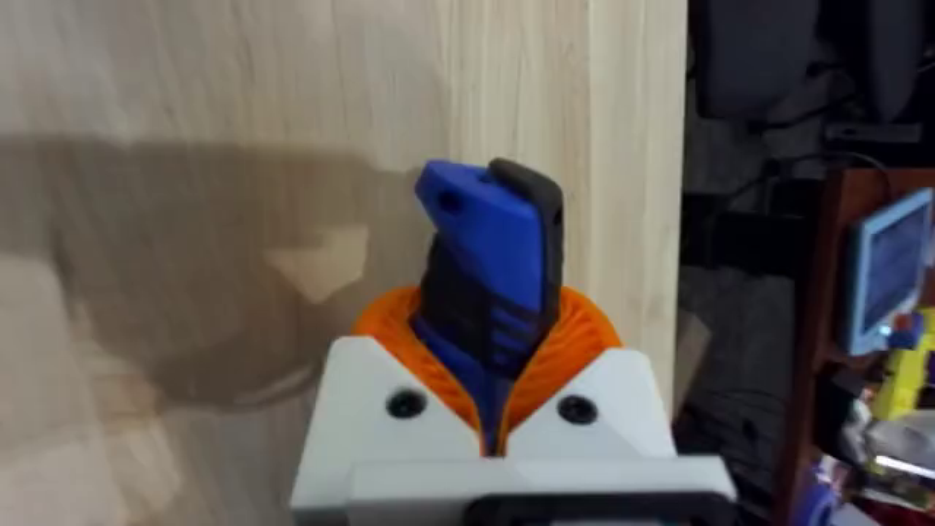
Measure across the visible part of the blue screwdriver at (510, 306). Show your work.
Real span ≈ 4.5 cm
Edge pixels: (420, 304), (559, 308)
Span in the image = √((559 - 420)² + (308 - 304)²) = 139 px
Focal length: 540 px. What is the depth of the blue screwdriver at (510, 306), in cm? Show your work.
Depth = focal length · real span / span in the image = 540 · 4.5 / 139 = 17.5 cm
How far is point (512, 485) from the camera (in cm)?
10.9
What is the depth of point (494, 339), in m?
0.169
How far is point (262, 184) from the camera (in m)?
0.205
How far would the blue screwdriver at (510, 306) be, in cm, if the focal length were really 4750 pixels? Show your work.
Depth = focal length · real span / span in the image = 4750 · 4.5 / 139 = 153.8 cm
